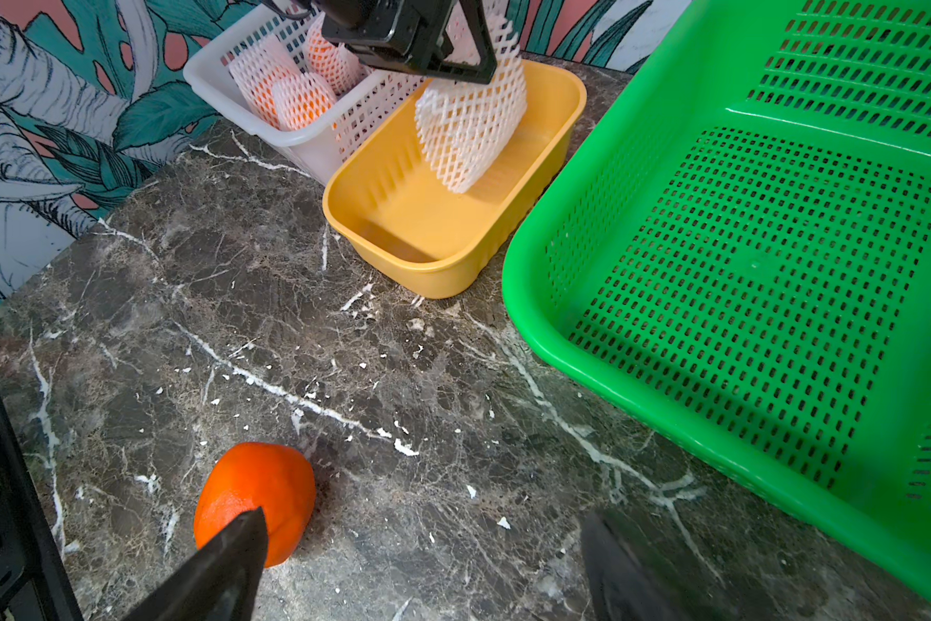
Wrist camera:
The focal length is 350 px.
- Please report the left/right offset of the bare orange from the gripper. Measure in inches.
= left: 4.0
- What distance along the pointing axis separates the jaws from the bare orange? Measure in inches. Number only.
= 3.5
